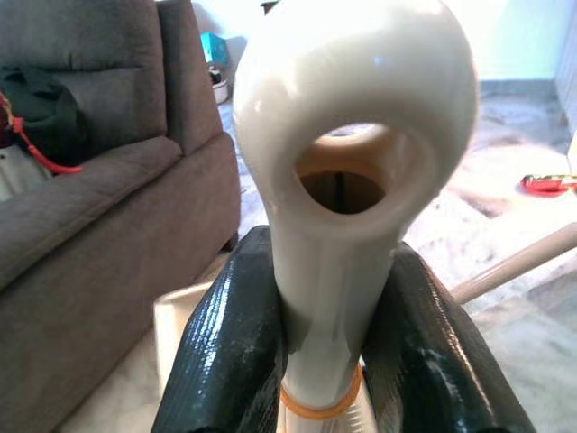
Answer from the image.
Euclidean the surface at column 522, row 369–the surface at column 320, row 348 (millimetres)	985
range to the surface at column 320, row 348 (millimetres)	76
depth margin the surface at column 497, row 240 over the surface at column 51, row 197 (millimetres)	420
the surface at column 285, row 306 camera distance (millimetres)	69
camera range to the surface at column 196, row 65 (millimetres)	977
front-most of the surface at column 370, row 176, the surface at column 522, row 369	surface at column 370, row 176
